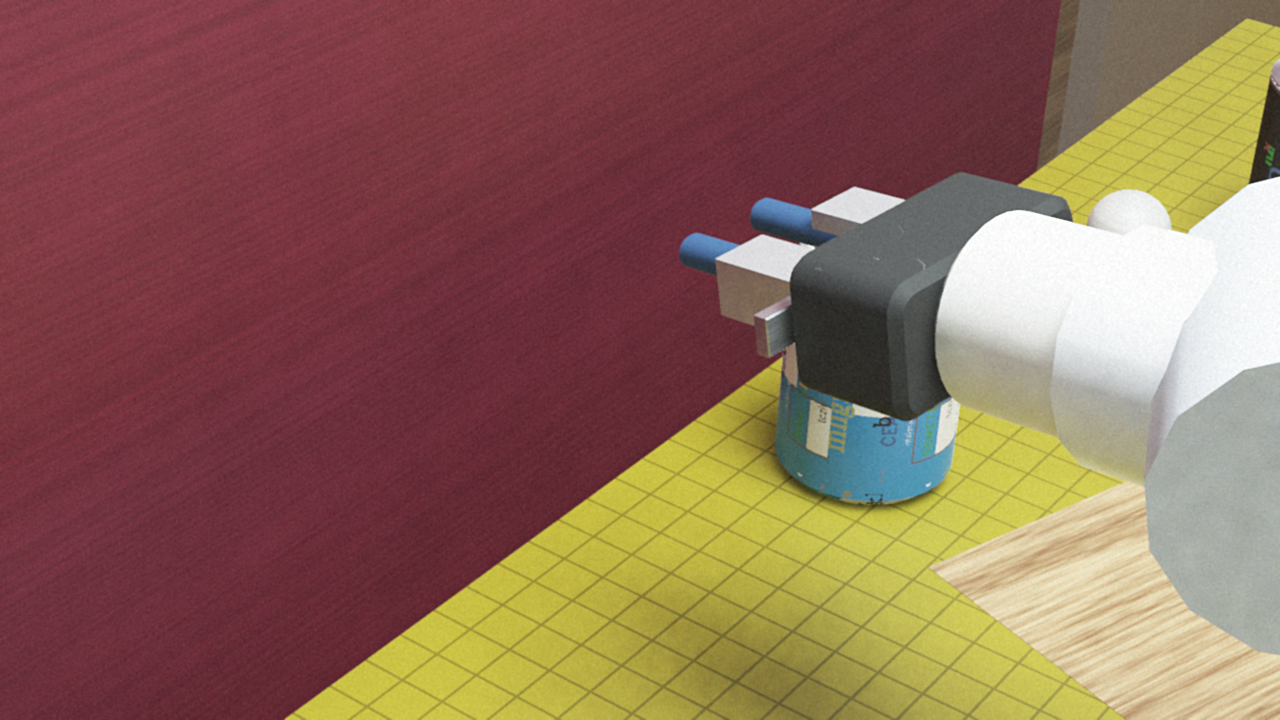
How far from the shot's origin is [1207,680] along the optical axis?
0.86 metres

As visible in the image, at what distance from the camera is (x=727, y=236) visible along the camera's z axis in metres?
1.26

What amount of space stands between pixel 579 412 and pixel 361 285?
22.3 centimetres

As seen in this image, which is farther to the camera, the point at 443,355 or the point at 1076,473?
the point at 443,355

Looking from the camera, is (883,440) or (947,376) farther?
(883,440)

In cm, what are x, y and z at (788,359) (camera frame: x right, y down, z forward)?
(6.3, 0.0, 94.5)

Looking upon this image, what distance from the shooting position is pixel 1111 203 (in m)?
1.12

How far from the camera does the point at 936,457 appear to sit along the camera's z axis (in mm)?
951

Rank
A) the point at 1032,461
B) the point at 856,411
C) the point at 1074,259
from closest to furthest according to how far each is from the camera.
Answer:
the point at 1074,259
the point at 856,411
the point at 1032,461

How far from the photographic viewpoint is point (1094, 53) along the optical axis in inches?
94.08

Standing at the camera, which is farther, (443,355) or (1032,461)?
(443,355)

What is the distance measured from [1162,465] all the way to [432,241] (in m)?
0.50

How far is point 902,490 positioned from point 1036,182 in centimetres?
33.3

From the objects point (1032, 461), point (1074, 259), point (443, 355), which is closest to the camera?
point (1074, 259)

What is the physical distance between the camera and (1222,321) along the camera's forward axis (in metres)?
0.61

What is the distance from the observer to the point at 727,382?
4.324 feet

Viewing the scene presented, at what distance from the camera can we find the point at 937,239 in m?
0.71

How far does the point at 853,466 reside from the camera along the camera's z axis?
941 mm

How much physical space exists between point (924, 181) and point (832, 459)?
1.761ft

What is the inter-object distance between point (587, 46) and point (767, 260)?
358mm

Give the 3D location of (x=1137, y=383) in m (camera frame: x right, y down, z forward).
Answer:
(0.142, 0.007, 0.638)

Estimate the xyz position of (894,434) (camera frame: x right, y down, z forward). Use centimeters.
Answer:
(10.6, 3.1, 93.2)

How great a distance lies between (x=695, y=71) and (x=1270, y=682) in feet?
1.52
